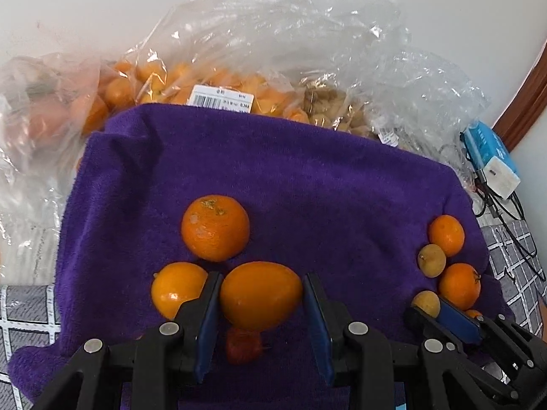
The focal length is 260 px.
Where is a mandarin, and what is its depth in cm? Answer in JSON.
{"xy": [215, 227], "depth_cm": 14.1}
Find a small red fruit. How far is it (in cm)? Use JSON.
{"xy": [242, 345], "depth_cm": 11.9}
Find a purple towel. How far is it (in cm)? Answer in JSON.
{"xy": [288, 174], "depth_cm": 21.2}
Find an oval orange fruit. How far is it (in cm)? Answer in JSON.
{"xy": [261, 294], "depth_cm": 10.2}
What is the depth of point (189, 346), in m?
0.07
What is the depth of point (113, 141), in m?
0.14
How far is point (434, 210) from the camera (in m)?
0.23
